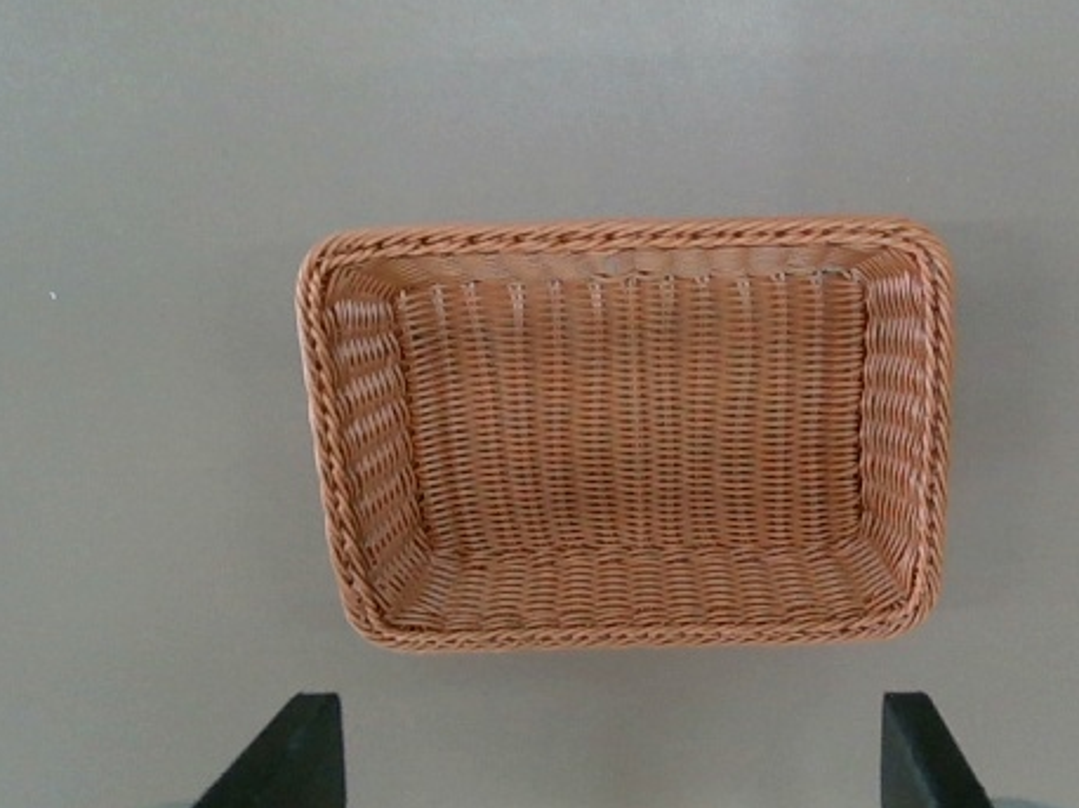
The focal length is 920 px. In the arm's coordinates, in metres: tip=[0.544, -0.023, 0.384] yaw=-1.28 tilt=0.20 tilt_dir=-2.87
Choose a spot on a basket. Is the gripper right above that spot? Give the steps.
Basket: pixel (620, 429)
Spot straight below the gripper: (654, 291)
Error right in the image ≈ -0.023 m
Error up in the image ≈ -0.084 m
Image right, in the arm's axes = (cos(yaw), sin(yaw)) = (cos(-1.28), sin(-1.28)) = (0.287, -0.958)
Image up, in the arm's axes = (-sin(yaw), cos(yaw)) = (0.958, 0.287)
Move = error right · image right + error up · image up = -0.023 · (0.287, -0.958) + (-0.084) · (0.958, 0.287) = (-0.087, -0.002) m
New position = tip + move = (0.544, -0.023) + (-0.087, -0.002) = (0.457, -0.025) m
Distance to move = √((-0.087)² + (-0.002)²) = 0.087 m
Lined up (within 0.02 m)? 0.087 ≥ 0.02, so no
